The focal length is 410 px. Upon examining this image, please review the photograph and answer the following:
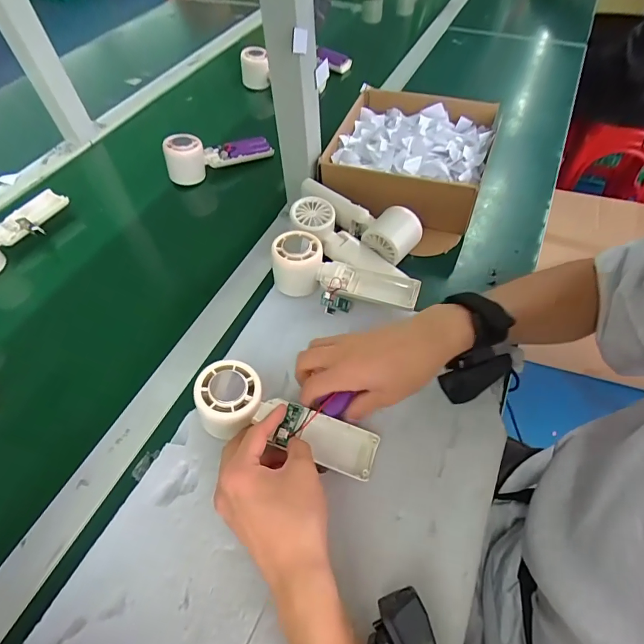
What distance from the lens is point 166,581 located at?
0.31 metres

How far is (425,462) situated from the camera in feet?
1.17

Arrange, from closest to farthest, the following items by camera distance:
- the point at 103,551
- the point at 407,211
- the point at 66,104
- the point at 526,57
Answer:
the point at 103,551 < the point at 407,211 < the point at 66,104 < the point at 526,57

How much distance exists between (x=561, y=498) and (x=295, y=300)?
1.074 ft

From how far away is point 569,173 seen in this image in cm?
138.8

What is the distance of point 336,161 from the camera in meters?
0.54

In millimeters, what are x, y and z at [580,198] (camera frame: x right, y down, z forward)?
(708, -340, 1116)

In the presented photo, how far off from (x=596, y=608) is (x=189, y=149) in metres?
0.66

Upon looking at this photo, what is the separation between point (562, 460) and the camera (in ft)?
1.27

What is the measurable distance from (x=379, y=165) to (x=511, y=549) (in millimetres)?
460

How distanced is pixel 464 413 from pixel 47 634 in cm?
36.8

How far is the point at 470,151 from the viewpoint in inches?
21.47

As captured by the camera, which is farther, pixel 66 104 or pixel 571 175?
pixel 571 175

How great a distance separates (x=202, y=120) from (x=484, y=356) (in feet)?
2.50

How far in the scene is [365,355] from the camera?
12.99 inches

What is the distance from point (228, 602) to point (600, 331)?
1.256 feet

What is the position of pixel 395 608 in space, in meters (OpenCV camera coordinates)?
(0.049, 0.191, 0.271)

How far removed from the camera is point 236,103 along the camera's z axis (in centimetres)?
84.8

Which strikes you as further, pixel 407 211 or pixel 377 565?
pixel 407 211

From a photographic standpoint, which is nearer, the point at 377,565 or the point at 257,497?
the point at 257,497

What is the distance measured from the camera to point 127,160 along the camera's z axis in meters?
0.78

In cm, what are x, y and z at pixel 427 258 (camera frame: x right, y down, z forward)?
(13.1, -7.9, 50.8)

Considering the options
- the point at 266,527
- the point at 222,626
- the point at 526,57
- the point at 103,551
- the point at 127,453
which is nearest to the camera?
the point at 266,527
